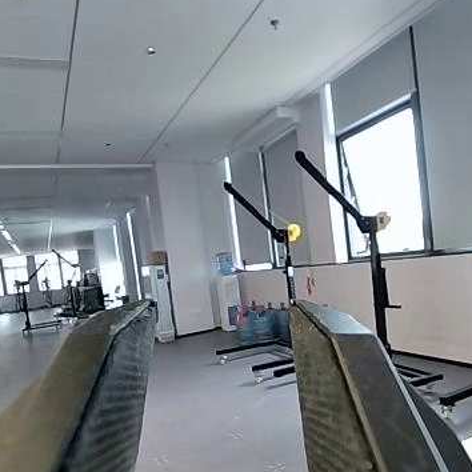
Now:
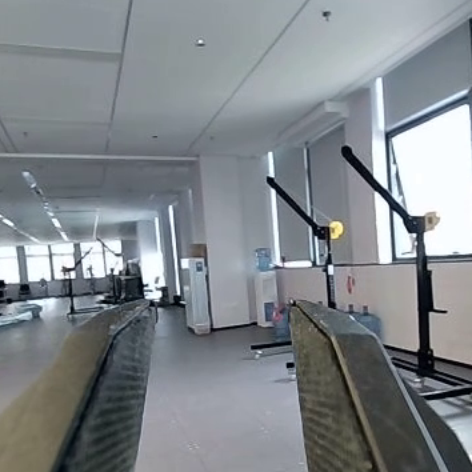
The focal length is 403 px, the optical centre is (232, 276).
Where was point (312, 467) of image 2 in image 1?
on the gripper
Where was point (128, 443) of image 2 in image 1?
on the gripper
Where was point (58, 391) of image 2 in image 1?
on the gripper
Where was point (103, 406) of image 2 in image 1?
on the gripper
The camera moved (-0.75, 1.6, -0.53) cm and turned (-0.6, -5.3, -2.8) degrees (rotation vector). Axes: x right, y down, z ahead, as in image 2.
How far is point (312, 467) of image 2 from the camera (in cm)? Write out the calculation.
In image 1: it moves with the camera, so can't triangulate
Depth ≈ 8.1 cm
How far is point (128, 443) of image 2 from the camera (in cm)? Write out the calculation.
In image 1: it moves with the camera, so can't triangulate
Depth ≈ 8.0 cm
